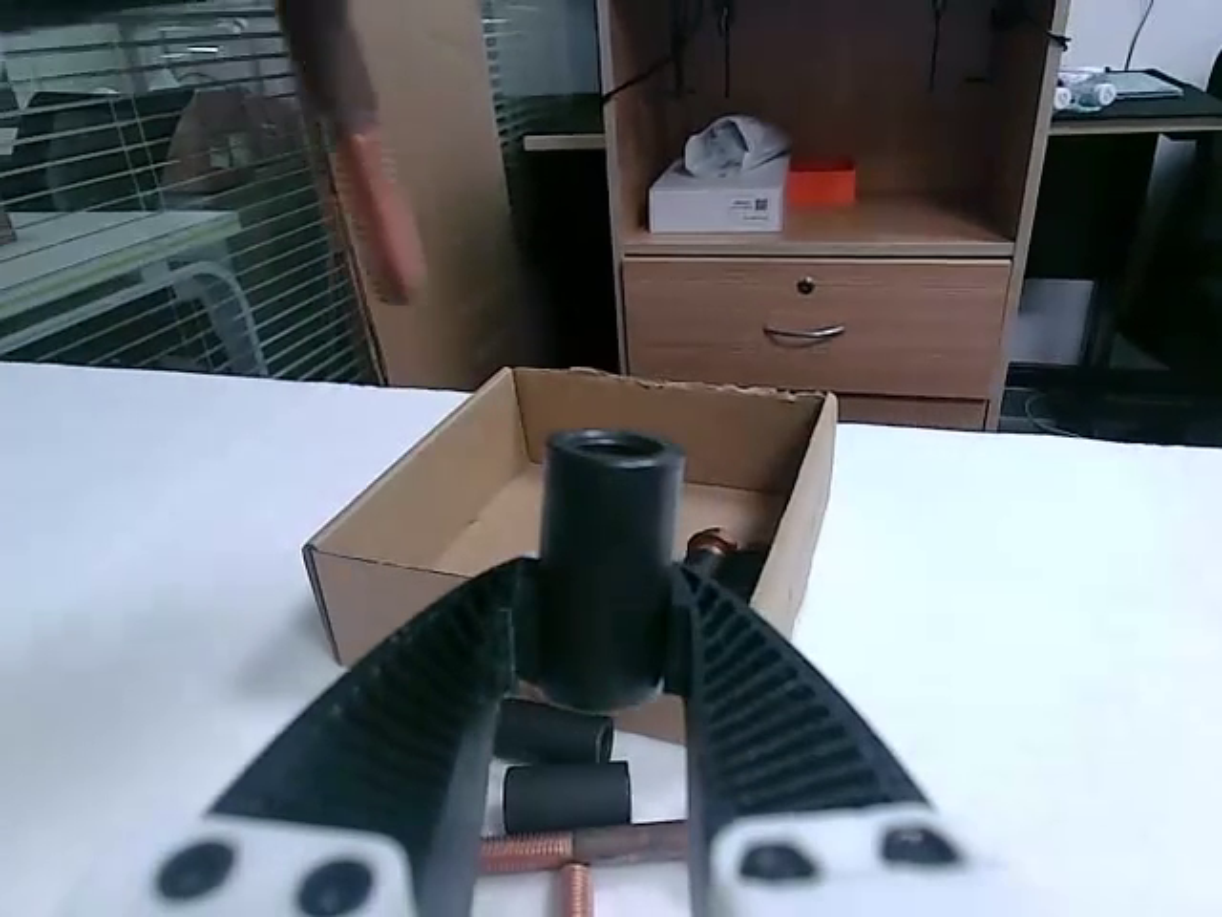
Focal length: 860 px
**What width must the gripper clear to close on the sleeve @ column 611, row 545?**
The sleeve @ column 611, row 545: about 1.9 centimetres.

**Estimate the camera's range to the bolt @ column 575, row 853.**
Roughly 22.7 centimetres from the viewpoint.

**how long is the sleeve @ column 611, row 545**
Roughly 4.0 centimetres at its longest.

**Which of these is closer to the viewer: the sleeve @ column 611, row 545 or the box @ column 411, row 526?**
the sleeve

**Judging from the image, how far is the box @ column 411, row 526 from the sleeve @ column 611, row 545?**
~23.7 centimetres

